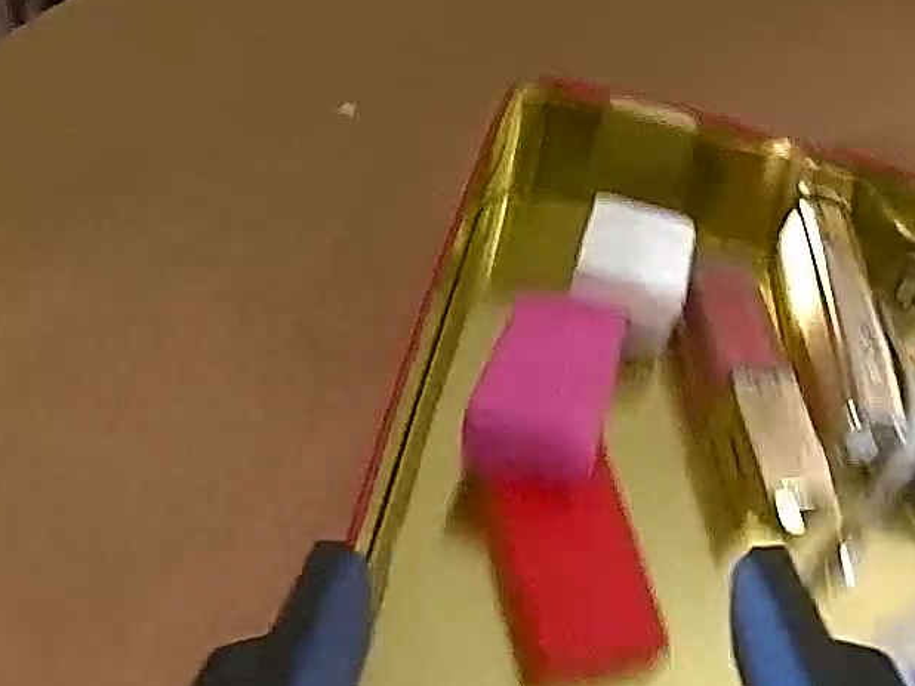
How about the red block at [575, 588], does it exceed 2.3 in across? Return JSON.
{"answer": false}
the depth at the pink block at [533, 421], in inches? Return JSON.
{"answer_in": 8.5}
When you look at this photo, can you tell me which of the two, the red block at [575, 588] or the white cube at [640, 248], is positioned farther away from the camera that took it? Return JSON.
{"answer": "white cube"}
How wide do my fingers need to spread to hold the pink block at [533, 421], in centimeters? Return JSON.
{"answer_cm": 3.3}
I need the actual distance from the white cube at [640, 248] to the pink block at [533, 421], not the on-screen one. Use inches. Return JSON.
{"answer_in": 2.6}
